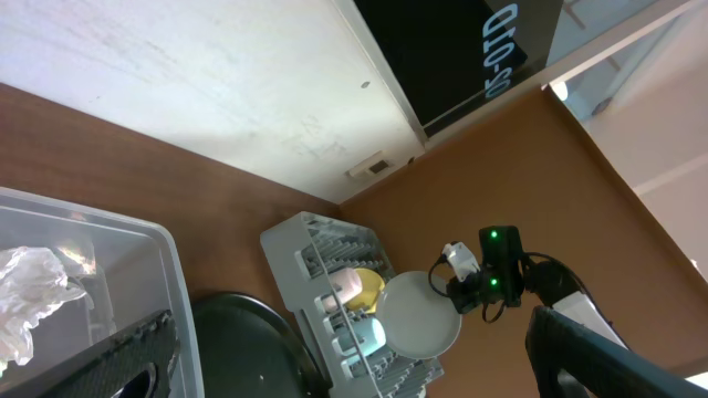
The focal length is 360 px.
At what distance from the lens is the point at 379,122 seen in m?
0.899

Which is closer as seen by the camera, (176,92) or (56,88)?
(56,88)

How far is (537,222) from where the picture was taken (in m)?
1.076

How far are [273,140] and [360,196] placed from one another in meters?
0.575

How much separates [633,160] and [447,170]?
149.2 cm

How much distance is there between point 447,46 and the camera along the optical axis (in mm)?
826

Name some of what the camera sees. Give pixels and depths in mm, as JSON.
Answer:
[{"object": "rack", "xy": [299, 249], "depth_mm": 693}, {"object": "plate", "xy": [420, 315], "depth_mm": 793}]

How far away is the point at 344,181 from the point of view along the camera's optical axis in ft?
3.713

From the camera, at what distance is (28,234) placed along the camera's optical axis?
0.292 metres

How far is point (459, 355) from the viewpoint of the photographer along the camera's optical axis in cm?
107.5

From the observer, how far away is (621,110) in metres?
2.061

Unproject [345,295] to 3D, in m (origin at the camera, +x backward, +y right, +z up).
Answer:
(-0.737, -0.019, -0.196)

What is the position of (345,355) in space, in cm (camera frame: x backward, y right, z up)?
(-63.2, -1.7, -27.4)

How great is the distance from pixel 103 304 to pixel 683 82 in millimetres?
2735

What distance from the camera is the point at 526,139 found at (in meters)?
1.134

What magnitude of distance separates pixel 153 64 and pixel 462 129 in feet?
3.190

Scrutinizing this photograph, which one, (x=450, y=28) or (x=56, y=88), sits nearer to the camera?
(x=56, y=88)

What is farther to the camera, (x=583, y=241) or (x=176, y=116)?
(x=583, y=241)
